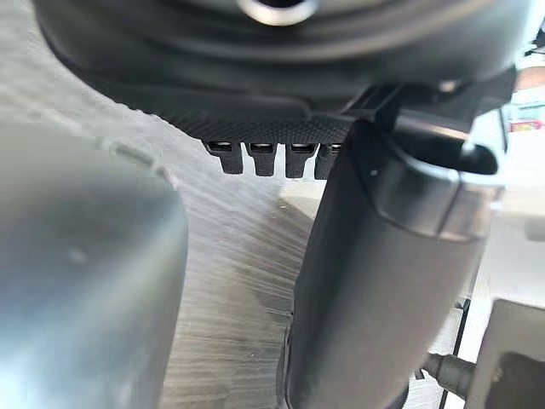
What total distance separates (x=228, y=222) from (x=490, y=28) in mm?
718

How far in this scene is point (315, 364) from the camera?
0.064 m

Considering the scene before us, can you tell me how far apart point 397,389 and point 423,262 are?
0.035 metres

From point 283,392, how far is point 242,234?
2.279 feet

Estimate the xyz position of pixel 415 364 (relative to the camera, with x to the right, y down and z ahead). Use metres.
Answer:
(0.030, 0.033, 0.059)

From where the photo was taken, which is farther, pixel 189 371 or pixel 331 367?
pixel 189 371

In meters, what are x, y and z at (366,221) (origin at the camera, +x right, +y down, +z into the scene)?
(0.016, 0.001, 0.049)

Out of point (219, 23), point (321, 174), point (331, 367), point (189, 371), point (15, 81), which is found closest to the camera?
point (219, 23)

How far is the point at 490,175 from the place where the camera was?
45 millimetres

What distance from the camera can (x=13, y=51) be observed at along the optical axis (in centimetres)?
40.6

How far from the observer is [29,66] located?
1.388ft

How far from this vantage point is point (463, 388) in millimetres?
514

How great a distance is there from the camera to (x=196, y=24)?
3.9 cm

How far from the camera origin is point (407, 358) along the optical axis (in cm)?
5.7

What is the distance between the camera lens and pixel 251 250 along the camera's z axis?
796 millimetres

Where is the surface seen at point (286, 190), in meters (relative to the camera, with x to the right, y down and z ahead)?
(0.009, -0.090, 0.830)

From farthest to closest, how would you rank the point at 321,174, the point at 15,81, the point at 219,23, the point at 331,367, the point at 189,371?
the point at 189,371 → the point at 15,81 → the point at 321,174 → the point at 331,367 → the point at 219,23

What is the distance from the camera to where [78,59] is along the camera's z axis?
0.147 ft

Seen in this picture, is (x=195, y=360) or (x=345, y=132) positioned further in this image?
(x=195, y=360)

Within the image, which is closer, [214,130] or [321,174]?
[214,130]

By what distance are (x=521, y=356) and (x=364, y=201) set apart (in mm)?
595

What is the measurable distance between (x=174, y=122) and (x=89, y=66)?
27 millimetres
